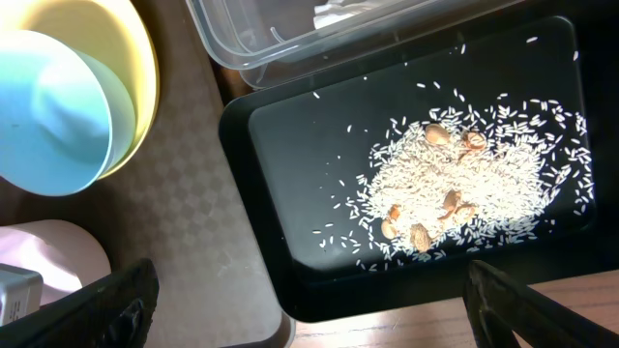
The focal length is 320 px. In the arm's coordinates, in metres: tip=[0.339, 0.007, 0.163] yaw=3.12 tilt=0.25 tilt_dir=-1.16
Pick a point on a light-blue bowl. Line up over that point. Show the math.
Light-blue bowl: at (68, 126)
Spot straight below the gripper: (329, 173)
Offset right in the image ≈ -0.231 m
Offset up in the image ≈ 0.036 m
Image right, in the arm's axes = (cos(yaw), sin(yaw)) = (cos(3.12), sin(3.12)) = (-1.000, 0.022)
Image up, in the arm's axes = (-sin(yaw), cos(yaw)) = (-0.022, -1.000)
Move = offset right × image right + offset up × image up = -0.231 × (-1.000, 0.022) + 0.036 × (-0.022, -1.000) = (0.230, -0.041) m
New position = tip + move = (0.339, 0.007) + (0.230, -0.041) = (0.569, -0.034) m
Length of the move = √(0.230² + (-0.041)²) = 0.234 m
Lined up already (within 0.02 m)? 0.234 ≥ 0.02, so no
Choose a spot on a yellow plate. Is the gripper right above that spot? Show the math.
Yellow plate: at (98, 25)
Spot straight below the gripper: (329, 173)
Offset right in the image ≈ -0.190 m
Offset up in the image ≈ 0.118 m
Image right, in the arm's axes = (cos(yaw), sin(yaw)) = (cos(3.12), sin(3.12)) = (-1.000, 0.022)
Image up, in the arm's axes = (-sin(yaw), cos(yaw)) = (-0.022, -1.000)
Move = offset right × image right + offset up × image up = -0.190 × (-1.000, 0.022) + 0.118 × (-0.022, -1.000) = (0.187, -0.122) m
New position = tip + move = (0.339, 0.007) + (0.187, -0.122) = (0.526, -0.115) m
Length of the move = √(0.187² + (-0.122)²) = 0.223 m
Lined up (within 0.02 m)? 0.223 ≥ 0.02, so no
